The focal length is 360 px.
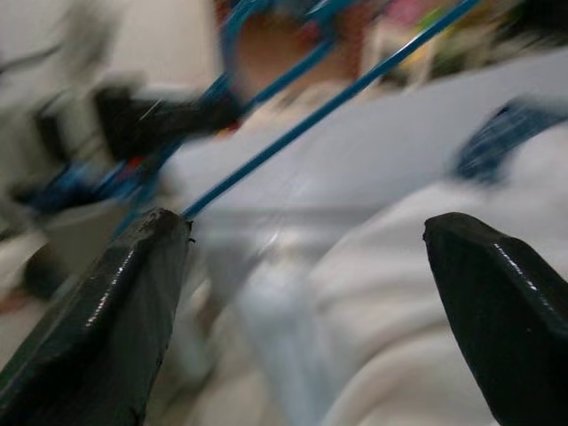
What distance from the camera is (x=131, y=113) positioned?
0.237 meters

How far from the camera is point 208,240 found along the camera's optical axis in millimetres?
295

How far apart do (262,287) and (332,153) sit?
0.630 feet

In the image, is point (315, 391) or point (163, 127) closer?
point (315, 391)

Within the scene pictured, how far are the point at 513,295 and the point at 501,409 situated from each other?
0.081 ft

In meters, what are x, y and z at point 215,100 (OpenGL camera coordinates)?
(-0.050, 0.079, -0.261)

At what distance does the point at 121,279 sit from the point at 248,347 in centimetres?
17.5

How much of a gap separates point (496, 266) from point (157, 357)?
2.82 inches

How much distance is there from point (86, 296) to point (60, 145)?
0.694 ft

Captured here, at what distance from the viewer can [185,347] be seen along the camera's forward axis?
2.803ft

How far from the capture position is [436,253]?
94 millimetres

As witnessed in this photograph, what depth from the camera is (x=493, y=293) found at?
7.1 centimetres

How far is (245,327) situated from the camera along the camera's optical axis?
233mm

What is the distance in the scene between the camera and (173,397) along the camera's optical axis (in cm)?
90.9

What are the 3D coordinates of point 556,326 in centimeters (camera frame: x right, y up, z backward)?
(4.4, -1.9, -5.8)

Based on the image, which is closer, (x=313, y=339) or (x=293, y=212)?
(x=313, y=339)

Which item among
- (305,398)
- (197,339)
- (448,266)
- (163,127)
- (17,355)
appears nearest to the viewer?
(17,355)

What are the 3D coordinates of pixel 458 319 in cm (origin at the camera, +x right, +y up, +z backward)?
(4.2, -2.6, -8.5)

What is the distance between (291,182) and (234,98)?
11.3 cm

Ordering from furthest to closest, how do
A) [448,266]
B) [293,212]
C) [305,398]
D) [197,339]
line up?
[197,339] → [293,212] → [305,398] → [448,266]

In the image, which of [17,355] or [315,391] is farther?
[315,391]

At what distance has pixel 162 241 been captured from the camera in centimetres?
7.8

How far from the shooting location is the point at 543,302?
0.061 m
